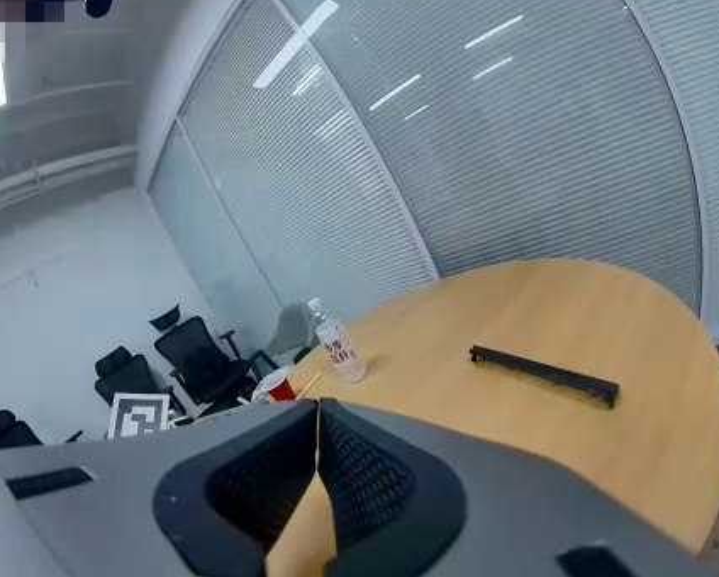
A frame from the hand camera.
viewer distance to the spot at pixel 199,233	1.8 metres
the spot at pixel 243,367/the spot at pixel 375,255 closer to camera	The spot at pixel 375,255
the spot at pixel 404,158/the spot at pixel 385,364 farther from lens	The spot at pixel 404,158
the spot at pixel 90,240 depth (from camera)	1.7 metres
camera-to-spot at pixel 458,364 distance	0.5 metres
